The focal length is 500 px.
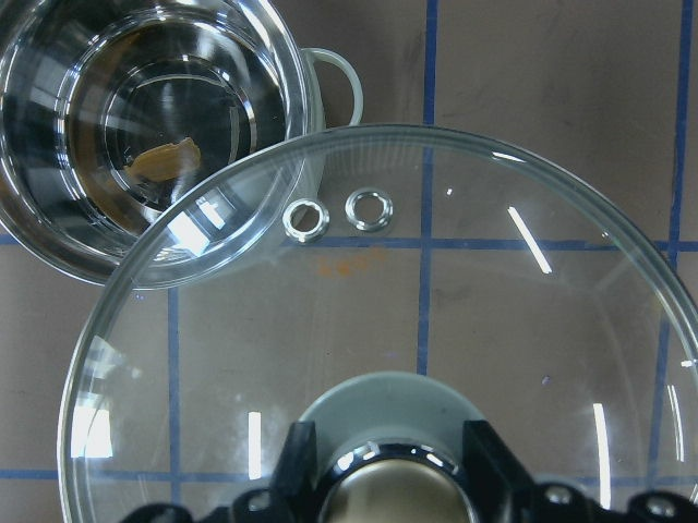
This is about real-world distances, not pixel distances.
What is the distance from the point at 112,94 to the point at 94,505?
34.0cm

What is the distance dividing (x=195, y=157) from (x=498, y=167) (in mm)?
305

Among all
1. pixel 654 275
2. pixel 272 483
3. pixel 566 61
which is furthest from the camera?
pixel 566 61

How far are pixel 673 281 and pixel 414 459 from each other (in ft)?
0.43

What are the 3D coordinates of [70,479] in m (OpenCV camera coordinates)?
(-0.112, 0.087, 0.196)

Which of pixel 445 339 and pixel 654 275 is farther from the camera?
pixel 445 339

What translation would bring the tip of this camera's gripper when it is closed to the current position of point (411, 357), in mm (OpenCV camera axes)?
(42, 35, 319)

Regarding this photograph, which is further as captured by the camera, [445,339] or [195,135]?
[445,339]

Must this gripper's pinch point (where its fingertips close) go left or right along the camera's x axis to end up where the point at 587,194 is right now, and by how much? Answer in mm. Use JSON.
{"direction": "right", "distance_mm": 81}

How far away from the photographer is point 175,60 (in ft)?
1.38

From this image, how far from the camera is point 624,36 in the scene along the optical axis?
0.46m

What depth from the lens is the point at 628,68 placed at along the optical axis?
1.512ft

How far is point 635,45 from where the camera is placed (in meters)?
0.46

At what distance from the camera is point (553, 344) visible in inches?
18.14

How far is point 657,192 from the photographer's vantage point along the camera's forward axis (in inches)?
18.60

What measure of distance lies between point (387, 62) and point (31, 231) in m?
0.32

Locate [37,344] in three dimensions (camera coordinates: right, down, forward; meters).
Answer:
(-0.311, 0.085, 0.491)

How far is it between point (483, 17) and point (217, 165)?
0.27m

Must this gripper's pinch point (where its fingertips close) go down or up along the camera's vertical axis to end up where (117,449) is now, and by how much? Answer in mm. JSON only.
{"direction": "down", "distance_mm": 20}

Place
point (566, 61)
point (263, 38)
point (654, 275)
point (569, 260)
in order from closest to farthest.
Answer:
point (654, 275)
point (263, 38)
point (569, 260)
point (566, 61)

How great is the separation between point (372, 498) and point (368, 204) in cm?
14.4

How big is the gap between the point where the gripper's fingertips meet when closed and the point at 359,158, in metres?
0.12

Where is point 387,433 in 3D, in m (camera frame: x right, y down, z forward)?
(0.009, 0.050, 0.145)

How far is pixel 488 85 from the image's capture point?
1.521ft

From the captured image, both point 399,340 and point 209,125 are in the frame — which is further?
point 399,340

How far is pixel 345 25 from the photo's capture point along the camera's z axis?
1.508ft

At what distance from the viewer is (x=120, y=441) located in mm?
213
